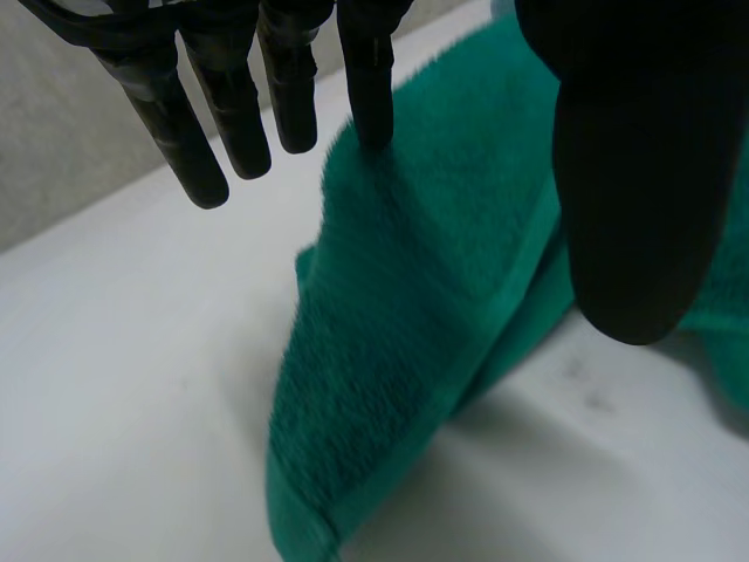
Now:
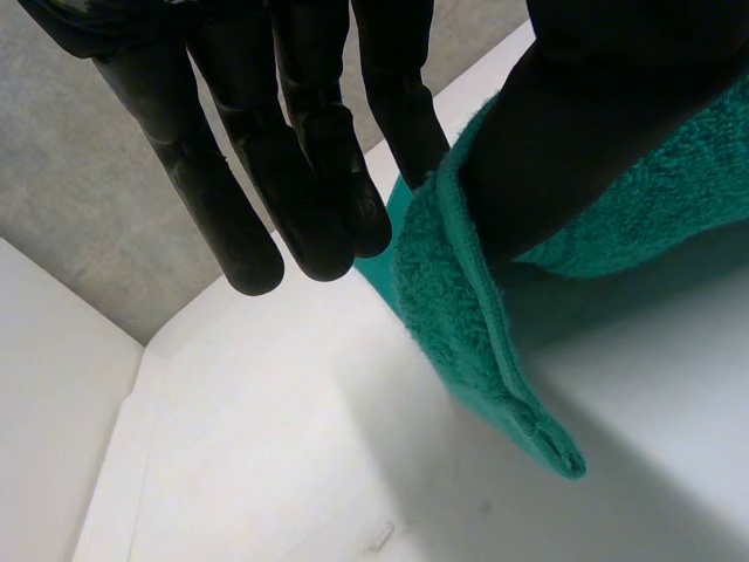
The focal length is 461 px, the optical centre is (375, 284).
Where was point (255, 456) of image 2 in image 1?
out of view
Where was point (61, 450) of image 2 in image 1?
out of view
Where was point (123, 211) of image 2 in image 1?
out of view
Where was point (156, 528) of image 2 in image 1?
out of view
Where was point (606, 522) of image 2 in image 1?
out of view
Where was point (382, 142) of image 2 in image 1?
[149, 175]
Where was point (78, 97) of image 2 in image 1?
out of view
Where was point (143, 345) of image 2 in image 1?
out of view
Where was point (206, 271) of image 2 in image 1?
out of view
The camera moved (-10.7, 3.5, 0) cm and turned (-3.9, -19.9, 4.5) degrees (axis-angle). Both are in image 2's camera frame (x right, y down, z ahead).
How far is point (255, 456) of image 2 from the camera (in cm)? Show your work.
In image 1: out of view, so can't triangulate
Estimated depth ≈ 31.7 cm
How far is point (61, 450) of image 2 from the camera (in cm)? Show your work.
In image 1: out of view, so can't triangulate
Estimated depth ≈ 43.9 cm
